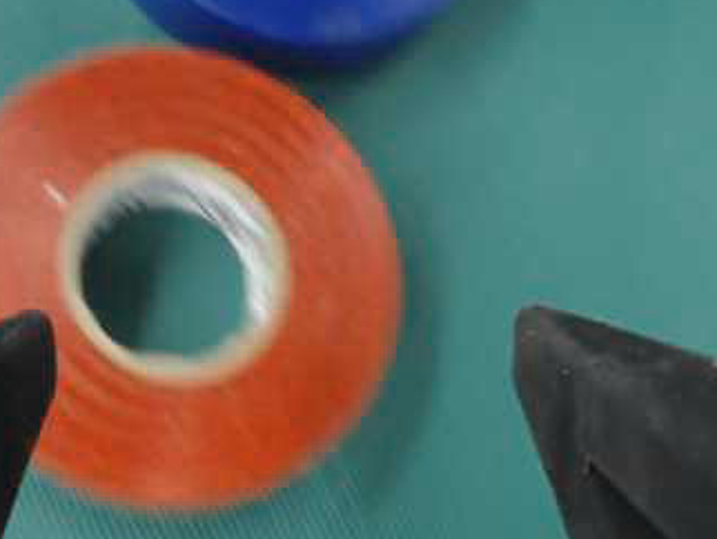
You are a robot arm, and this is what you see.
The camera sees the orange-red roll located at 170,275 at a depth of 9.8 in.
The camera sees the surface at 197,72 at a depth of 9.4 in.
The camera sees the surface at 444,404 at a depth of 10.0 in.
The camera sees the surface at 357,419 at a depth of 9.8 in.
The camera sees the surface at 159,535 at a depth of 9.3 in.
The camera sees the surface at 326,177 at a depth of 9.5 in.
